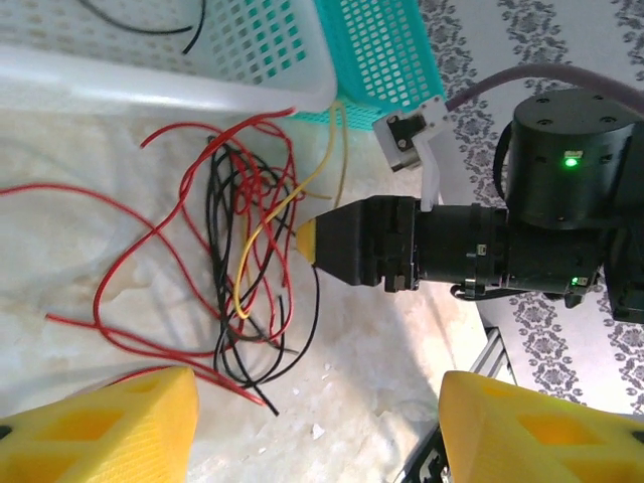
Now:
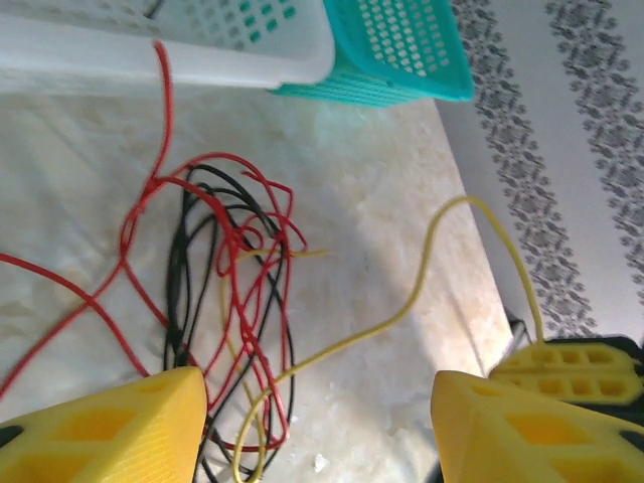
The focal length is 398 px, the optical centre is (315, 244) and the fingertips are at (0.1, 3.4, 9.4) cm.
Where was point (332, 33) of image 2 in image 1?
[335, 72]
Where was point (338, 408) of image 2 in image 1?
[332, 386]
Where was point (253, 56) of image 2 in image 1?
[269, 89]
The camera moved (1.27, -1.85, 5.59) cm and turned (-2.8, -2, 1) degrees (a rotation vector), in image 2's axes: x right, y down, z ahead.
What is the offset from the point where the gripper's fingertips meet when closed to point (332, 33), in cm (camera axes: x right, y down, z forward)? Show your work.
In image 1: (335, 72)
Lens distortion: small
Corrected for the turn = (335, 72) rotated by (2.8, 2, -1) degrees = (346, 48)
Parallax in y = 48 - 33 = 15 px
Pixels from centre = 48 - 244 = -196 px
Depth = (focal length * move down - pixels from centre * move ahead) / parallax = (398 * (-1.85) - (-196) * 5.59) / 15 = (-736.3 - (-1095.64)) / 15 = 359.34 / 15 = 24.0 cm
Right of the camera = (x - centre x) * depth / focal length = (332 - 315) * 24.0 / 398 = 1.0 cm
Down from the camera = (y - centre y) * depth / focal length = (33 - 244) * 24.0 / 398 = -12.7 cm
From the fingertips = (right, down, depth) - fingertips = (1.0, -12.7, 24.0) - (0.1, 3.4, 9.4) = (0.9, -16.1, 14.6) cm
Is that point where the fingertips would close? no
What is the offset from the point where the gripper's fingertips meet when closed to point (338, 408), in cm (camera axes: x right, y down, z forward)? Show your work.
In image 1: (332, 386)
Lens distortion: small
Corrected for the turn = (332, 386) rotated by (2.8, 2, -1) degrees = (348, 364)
Parallax in y = 364 - 408 = -44 px
Pixels from centre = 364 - 244 = 120 px
Depth = (focal length * move down - pixels from centre * move ahead) / parallax = (398 * (-1.85) - 120 * 5.59) / (-44) = (-736.3 - 670.8) / (-44) = -1407.1 / (-44) = 32.0 cm
Right of the camera = (x - centre x) * depth / focal length = (338 - 315) * 32.0 / 398 = 1.8 cm
Down from the camera = (y - centre y) * depth / focal length = (408 - 244) * 32.0 / 398 = 13.2 cm
From the fingertips = (right, down, depth) - fingertips = (1.8, 13.2, 32.0) - (0.1, 3.4, 9.4) = (1.7, 9.8, 22.6) cm
Is that point where the fingertips would close? no
